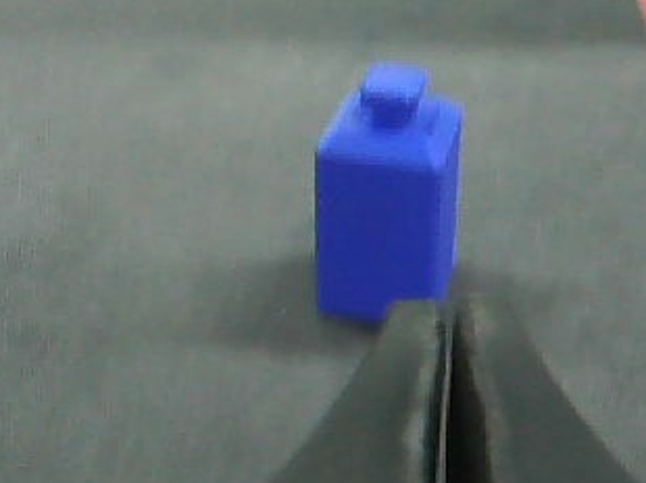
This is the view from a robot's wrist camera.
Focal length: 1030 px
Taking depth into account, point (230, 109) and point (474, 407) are 44.9cm apart.
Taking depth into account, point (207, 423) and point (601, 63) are 34.8cm apart.
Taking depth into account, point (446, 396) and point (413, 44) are 52.3cm apart.
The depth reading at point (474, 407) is 9.9cm.
